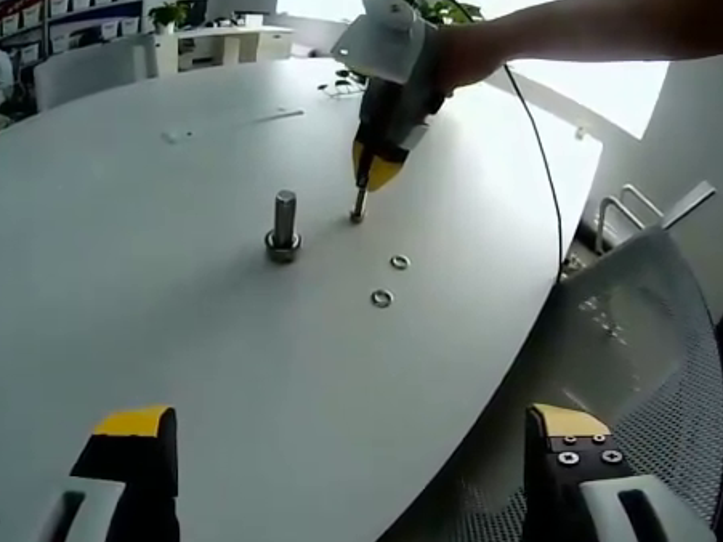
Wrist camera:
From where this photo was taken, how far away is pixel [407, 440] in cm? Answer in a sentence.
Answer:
I'd say 21.3 centimetres.
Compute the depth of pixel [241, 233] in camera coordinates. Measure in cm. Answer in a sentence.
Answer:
It's about 33.4 centimetres away.
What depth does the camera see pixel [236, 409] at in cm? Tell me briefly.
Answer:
About 20.3 centimetres.
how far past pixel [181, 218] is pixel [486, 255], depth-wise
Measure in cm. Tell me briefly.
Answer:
by 5.7 centimetres
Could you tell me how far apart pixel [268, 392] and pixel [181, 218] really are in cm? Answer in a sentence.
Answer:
I'd say 22.5 centimetres.
